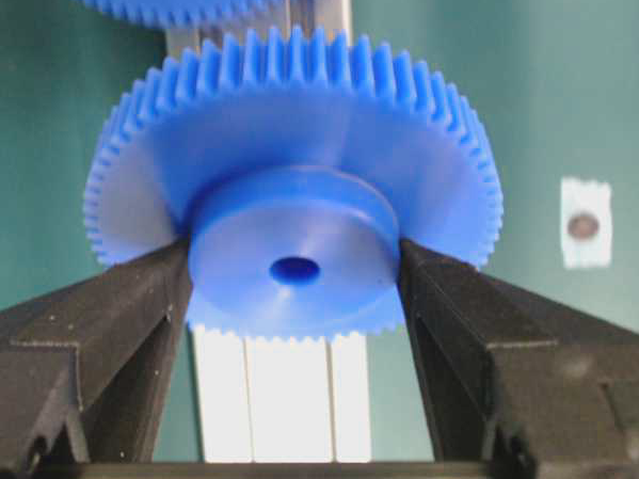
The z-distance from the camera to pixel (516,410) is three inches.
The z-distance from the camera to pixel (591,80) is ten inches.
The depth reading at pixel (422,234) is six inches.
